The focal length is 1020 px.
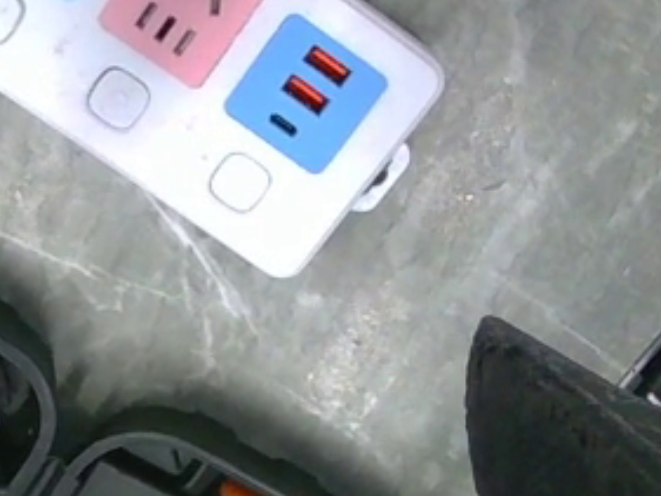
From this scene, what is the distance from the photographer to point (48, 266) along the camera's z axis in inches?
12.83

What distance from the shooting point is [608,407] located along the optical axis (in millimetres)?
109

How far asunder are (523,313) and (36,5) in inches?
7.23

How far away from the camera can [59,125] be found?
0.917 feet

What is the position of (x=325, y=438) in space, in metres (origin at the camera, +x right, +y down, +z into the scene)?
(-0.003, 0.065, 0.355)

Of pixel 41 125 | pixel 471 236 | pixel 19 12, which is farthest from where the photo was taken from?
pixel 471 236

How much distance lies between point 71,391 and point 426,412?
0.398 feet

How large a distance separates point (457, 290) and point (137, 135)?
12.0cm

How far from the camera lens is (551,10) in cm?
31.1

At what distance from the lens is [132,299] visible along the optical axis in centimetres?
33.2

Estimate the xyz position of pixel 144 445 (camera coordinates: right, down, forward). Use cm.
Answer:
(-6.4, 6.7, 34.1)

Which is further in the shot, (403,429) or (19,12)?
(403,429)

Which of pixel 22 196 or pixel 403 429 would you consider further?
pixel 403 429

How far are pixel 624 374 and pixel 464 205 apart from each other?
3.25 inches

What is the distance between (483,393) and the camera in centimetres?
14.2

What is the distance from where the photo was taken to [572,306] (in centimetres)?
34.5

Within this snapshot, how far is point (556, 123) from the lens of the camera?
32.3cm

